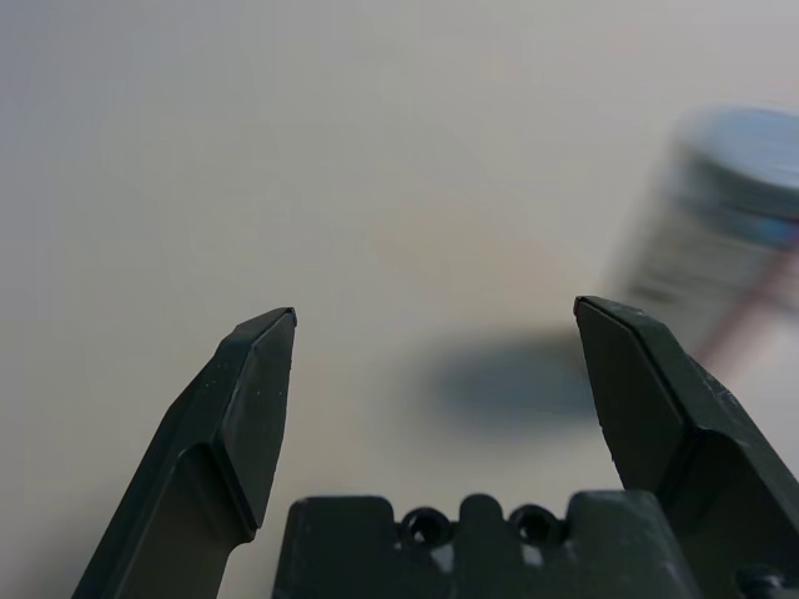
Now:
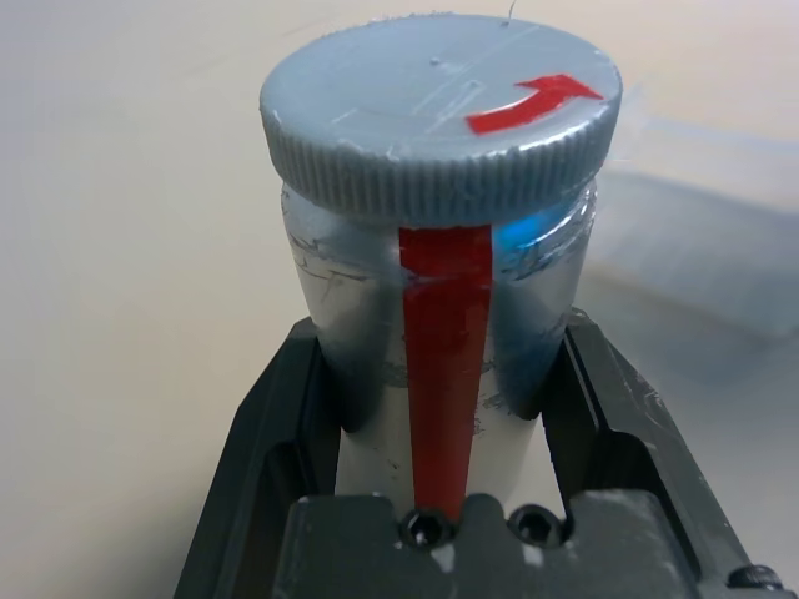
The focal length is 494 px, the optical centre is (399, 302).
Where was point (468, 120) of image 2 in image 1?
out of view
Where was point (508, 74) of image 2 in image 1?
out of view
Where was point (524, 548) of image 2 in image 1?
on the gripper
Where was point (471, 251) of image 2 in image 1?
out of view
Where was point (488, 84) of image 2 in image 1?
out of view
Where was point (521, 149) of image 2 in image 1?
out of view
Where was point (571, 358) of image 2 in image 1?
on the gripper
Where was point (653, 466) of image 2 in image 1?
on the gripper
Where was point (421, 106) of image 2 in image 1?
out of view
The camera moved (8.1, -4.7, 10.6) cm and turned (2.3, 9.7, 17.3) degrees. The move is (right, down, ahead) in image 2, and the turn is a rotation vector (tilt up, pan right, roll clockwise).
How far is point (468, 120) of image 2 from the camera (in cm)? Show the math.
Match in image 1: out of view, so can't triangulate
Depth ~ 6.1 cm
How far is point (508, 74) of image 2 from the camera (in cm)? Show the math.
Match in image 1: out of view, so can't triangulate
Depth ~ 6.9 cm
